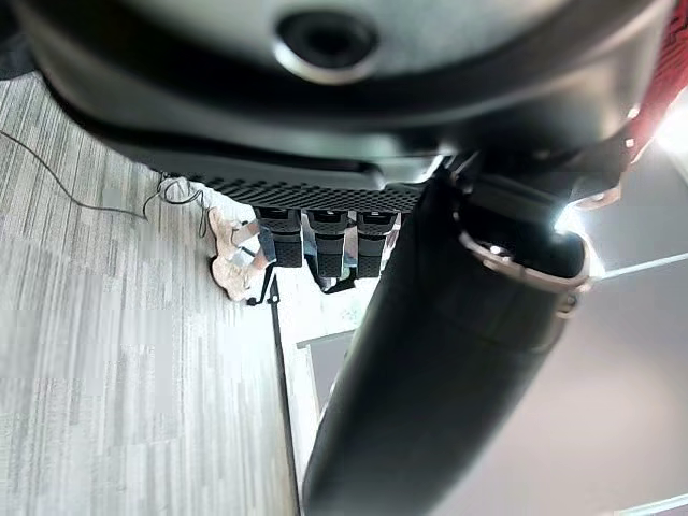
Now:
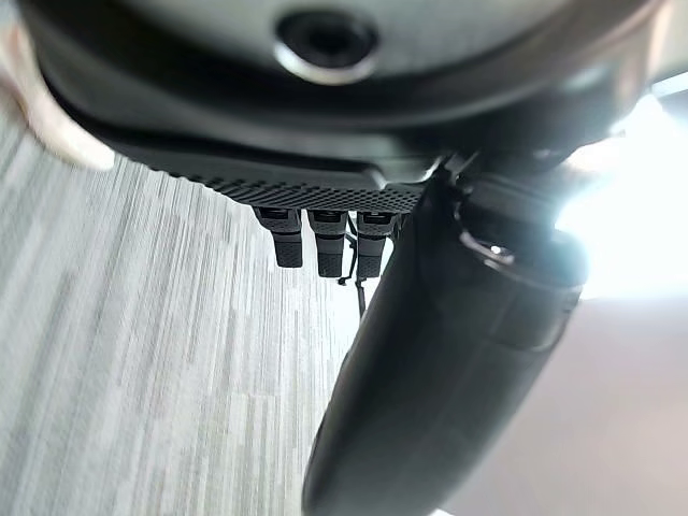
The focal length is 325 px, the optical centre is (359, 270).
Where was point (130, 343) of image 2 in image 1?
out of view
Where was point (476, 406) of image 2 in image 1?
on the gripper
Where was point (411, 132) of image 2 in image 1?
on the gripper
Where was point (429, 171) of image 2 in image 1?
on the gripper
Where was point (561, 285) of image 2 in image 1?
on the gripper
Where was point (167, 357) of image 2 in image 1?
[44, 424]
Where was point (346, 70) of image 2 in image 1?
moved
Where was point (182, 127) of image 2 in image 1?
on the gripper
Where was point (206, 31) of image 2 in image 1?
on the gripper
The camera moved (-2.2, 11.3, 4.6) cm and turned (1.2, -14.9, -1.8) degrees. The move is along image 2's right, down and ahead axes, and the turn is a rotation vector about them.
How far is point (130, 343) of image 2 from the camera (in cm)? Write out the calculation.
Match in image 1: out of view, so can't triangulate
Depth ≈ 68.9 cm
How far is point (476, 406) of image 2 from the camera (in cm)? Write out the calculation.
Match in image 1: it moves with the camera, so can't triangulate
Depth ≈ 6.9 cm
